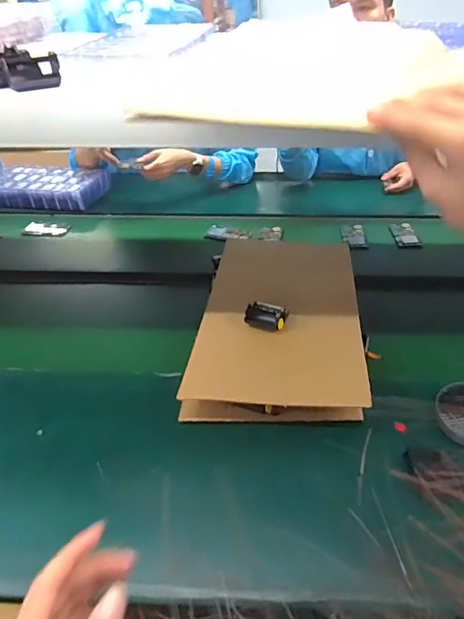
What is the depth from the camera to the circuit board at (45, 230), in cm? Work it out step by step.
Edges: (24, 228), (67, 232)
True size across the view ~ 12.6 cm
Size in pixels = sqrt((67 - 24)**2 + (232 - 228)**2) = 43 px
Focal length ~ 440 px
Distance from the camera = focal length * true size / size in pixels = 440 * 12.6 / 43 = 128.9 cm
